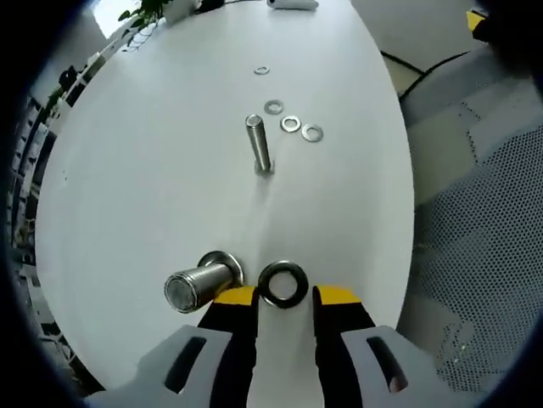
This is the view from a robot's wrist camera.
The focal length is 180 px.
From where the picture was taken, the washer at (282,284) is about 13.2 cm away.
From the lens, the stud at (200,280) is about 7.7 cm away.
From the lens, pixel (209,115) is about 16.8 cm away.
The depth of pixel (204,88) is 18.0 cm.
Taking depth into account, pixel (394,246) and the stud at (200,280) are 15.1 cm apart.
